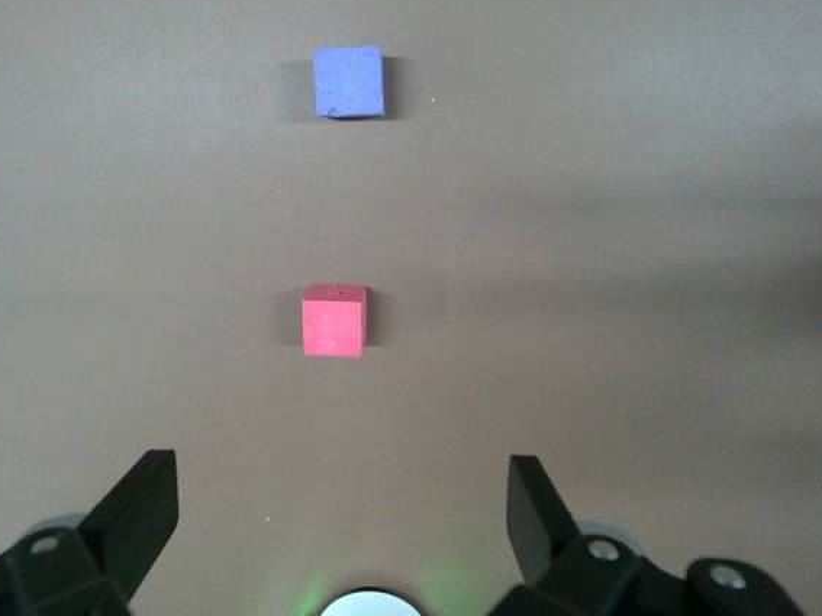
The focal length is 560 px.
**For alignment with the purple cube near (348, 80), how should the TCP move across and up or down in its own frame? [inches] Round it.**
1in to the left and 8in up

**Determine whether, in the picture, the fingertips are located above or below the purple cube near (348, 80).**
Below

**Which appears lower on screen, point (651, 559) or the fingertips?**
Point (651, 559)

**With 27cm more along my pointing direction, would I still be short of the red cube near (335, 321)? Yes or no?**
Yes

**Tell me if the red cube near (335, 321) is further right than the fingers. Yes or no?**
No

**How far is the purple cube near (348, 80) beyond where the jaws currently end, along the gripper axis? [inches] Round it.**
14in

